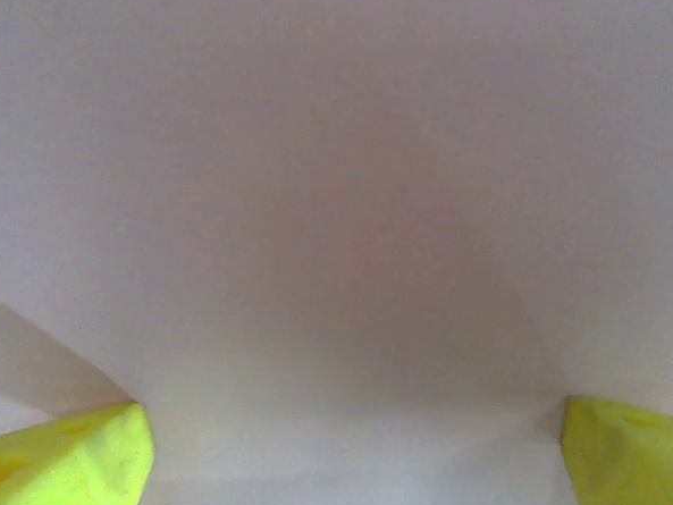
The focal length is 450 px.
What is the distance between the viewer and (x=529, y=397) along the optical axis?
8.9cm

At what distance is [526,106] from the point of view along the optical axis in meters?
0.070

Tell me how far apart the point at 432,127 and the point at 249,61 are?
3.0 cm

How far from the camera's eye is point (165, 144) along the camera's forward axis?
2.88 inches

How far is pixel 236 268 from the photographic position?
0.081m

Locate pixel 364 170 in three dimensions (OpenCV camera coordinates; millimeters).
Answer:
(5, -14, 74)

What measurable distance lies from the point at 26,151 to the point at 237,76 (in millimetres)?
38

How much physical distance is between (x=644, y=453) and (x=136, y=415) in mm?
91

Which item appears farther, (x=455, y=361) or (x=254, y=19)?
(x=455, y=361)

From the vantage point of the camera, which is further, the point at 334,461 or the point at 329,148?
the point at 334,461

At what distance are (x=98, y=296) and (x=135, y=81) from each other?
0.040 meters

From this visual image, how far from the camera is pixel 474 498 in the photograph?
0.099 metres

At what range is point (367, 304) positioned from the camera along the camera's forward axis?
8.3 cm

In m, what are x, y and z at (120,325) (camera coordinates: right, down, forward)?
(-0.041, 0.014, 0.085)

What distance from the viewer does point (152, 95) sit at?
2.78 inches

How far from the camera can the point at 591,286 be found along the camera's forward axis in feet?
0.264

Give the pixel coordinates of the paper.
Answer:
[346,212]
